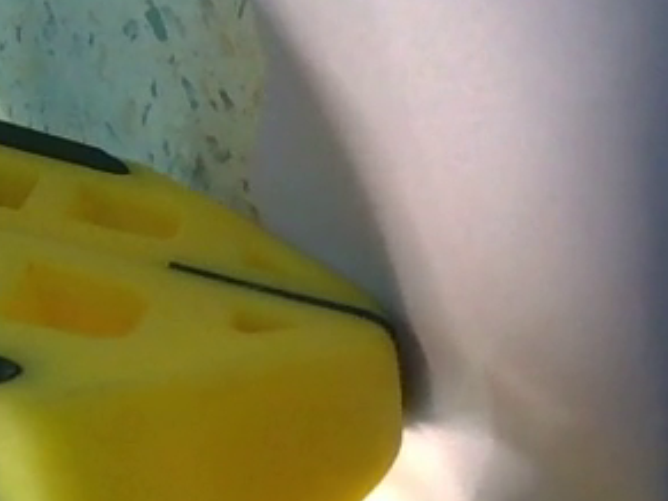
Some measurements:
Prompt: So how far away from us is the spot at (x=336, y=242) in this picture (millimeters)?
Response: It's roughly 92 mm from the lens.

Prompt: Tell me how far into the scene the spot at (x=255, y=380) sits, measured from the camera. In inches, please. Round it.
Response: 3 in, roughly.

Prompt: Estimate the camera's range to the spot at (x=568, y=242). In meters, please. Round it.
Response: Estimated at 0.07 m.

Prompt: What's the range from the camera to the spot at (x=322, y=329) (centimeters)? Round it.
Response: That's 8 cm.

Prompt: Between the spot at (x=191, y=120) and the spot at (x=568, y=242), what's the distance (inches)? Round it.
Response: approx 2 in

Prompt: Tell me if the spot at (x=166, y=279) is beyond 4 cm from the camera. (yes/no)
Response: Yes

